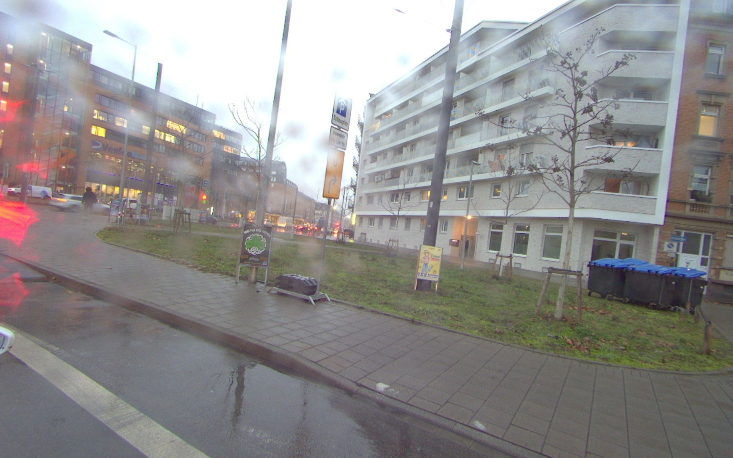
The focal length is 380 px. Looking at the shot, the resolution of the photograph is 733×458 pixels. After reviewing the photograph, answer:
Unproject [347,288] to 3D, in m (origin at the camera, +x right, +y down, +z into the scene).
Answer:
(-0.49, 1.16, 9.14)

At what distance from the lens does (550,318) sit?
7.97m

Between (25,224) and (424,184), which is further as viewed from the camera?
(424,184)

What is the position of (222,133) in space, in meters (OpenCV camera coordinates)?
(-6.68, -4.68, 17.29)

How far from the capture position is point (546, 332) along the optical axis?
6957 millimetres

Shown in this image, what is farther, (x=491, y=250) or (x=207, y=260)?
(x=491, y=250)

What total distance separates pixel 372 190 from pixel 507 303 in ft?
144

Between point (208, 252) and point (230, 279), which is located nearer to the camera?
point (230, 279)

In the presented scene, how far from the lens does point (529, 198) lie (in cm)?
2789

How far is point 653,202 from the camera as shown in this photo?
2263 centimetres

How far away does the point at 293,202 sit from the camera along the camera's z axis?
6.99 meters

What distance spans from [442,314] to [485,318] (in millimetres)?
870

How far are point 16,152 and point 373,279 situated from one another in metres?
85.3

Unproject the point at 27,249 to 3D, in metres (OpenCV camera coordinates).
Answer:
(-8.43, 0.23, 9.32)

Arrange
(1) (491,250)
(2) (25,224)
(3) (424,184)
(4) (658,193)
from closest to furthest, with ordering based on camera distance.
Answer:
(2) (25,224)
(4) (658,193)
(1) (491,250)
(3) (424,184)

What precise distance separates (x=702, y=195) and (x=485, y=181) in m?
14.7

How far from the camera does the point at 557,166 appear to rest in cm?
755

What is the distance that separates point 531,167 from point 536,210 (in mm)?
22323

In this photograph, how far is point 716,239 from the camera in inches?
893

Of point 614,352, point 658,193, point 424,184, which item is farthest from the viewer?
point 424,184

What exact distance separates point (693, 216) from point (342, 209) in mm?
25213

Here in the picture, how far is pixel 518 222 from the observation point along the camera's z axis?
2928 cm

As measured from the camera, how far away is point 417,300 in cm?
897
